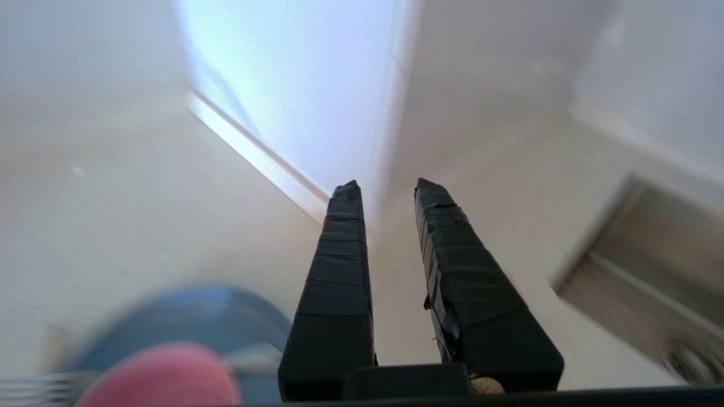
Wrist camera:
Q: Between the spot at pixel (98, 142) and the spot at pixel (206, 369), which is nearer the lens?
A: the spot at pixel (206, 369)
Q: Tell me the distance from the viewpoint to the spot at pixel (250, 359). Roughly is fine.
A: 14 inches
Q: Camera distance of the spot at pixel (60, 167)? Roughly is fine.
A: 22 inches
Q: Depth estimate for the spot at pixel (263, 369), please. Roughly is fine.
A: 14 inches
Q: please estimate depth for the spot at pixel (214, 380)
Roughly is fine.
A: 12 inches
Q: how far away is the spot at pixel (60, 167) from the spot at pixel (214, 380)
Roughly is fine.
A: 18 inches
